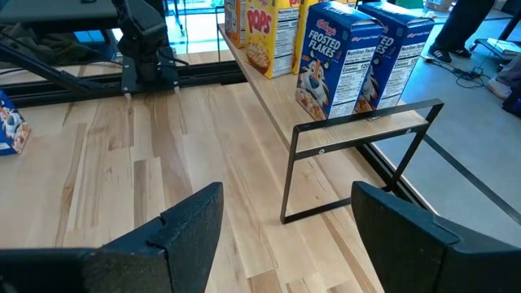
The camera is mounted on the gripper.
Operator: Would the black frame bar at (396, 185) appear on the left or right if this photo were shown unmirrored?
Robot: right
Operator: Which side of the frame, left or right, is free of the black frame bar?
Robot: left
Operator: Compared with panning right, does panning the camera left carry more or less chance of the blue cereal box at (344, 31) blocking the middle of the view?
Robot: less
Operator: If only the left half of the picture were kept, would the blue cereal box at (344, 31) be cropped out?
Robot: yes
